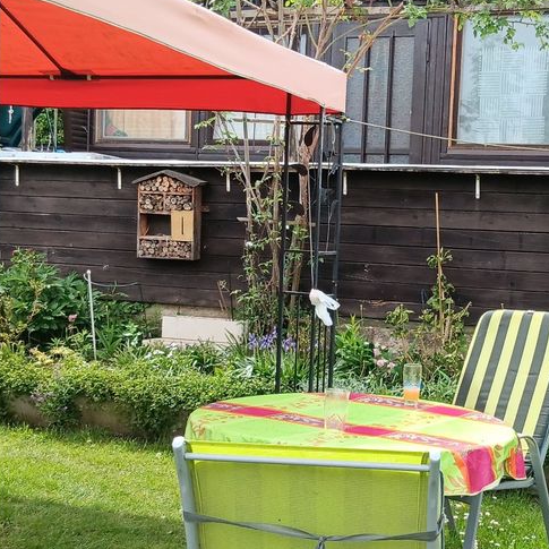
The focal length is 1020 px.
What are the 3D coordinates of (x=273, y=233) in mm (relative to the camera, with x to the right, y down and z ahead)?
(-5, -296, 7469)

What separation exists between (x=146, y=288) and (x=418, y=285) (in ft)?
7.57

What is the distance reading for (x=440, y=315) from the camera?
7.17 m

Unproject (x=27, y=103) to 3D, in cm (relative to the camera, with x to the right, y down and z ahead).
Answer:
(-129, -89, 550)

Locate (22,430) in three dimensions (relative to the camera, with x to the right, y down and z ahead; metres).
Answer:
(-1.58, 0.98, 6.55)

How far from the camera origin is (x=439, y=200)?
24.4 feet

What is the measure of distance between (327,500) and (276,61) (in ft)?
7.69

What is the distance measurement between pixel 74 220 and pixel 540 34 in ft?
13.4

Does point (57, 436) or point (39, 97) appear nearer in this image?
point (39, 97)

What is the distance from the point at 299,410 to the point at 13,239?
5.81 m

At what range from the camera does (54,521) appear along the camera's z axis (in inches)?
187

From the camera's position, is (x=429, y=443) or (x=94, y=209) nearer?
(x=429, y=443)

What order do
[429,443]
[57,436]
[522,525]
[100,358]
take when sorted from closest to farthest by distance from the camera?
[429,443] < [522,525] < [57,436] < [100,358]

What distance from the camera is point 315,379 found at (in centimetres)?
658

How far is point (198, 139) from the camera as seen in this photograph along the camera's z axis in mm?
8801

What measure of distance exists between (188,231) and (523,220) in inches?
102

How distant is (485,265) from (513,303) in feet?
1.14

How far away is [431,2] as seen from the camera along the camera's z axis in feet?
24.2

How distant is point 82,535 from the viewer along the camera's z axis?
4.56 metres

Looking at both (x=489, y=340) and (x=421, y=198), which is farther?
(x=421, y=198)

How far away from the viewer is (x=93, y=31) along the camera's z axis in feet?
14.1

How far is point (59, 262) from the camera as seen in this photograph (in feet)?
28.7

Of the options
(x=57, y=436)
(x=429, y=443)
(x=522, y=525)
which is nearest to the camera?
(x=429, y=443)
